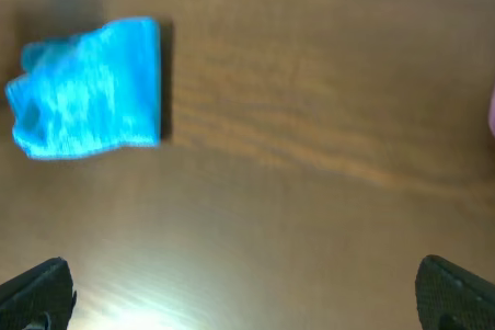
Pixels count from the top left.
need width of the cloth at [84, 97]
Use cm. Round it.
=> ~16 cm
